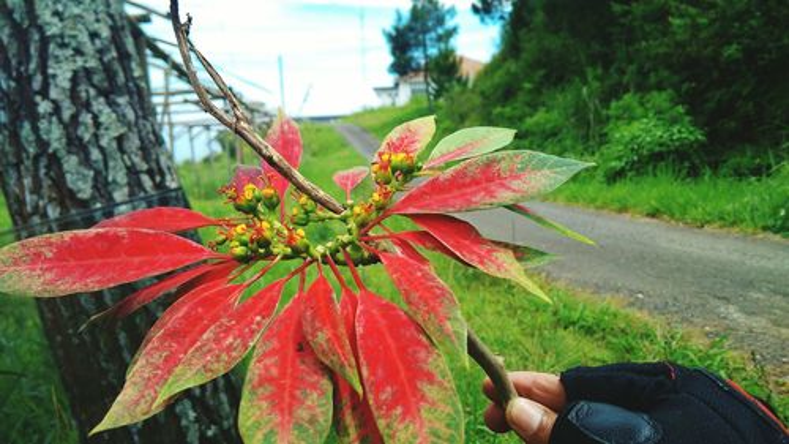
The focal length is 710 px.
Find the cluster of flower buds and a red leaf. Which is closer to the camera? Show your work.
Cluster of flower buds: pixel (305, 212), depth ≈ 41.2 cm
Red leaf: pixel (488, 182), depth ≈ 36.4 cm
Depths: 36.4 < 41.2
Closer: red leaf
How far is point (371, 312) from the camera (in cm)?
34.2
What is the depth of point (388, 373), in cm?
32.2
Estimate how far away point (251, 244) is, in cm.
38.1
